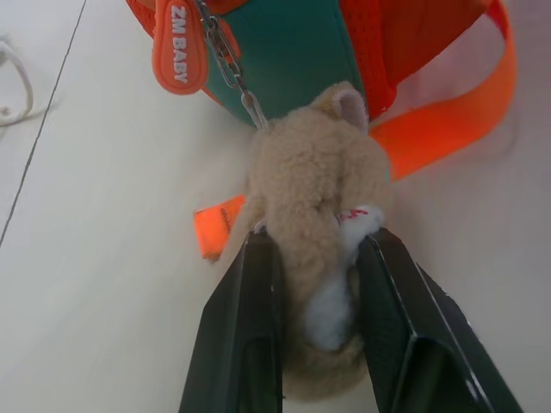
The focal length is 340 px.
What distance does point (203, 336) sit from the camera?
0.204 ft

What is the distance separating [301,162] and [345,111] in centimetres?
2.6

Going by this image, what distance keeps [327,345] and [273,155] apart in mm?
48

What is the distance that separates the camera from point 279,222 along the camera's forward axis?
0.080 m

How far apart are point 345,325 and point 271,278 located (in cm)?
2.2

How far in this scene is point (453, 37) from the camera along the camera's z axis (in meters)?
0.114

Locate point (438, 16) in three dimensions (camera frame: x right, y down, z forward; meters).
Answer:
(0.051, -0.061, 0.106)

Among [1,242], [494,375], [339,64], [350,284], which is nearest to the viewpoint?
[494,375]

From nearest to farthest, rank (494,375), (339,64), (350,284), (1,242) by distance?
(494,375) → (350,284) → (339,64) → (1,242)

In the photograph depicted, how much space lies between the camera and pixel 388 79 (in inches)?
5.06

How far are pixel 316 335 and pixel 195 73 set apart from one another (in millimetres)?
75

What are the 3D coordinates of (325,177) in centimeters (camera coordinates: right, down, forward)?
(1.3, -0.8, 8.5)

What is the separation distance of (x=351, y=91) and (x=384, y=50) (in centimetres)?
3.2

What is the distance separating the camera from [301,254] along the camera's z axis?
75 mm

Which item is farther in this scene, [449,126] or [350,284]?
[449,126]

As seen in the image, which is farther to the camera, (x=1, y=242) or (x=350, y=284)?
(x=1, y=242)

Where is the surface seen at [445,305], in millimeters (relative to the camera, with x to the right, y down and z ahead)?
(32, 19, 64)

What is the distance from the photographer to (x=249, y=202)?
0.090 m

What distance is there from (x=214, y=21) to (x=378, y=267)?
77 mm

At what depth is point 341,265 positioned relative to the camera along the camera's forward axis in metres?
0.078

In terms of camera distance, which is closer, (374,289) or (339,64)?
(374,289)

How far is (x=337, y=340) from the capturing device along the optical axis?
0.075m

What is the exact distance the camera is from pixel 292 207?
81 mm
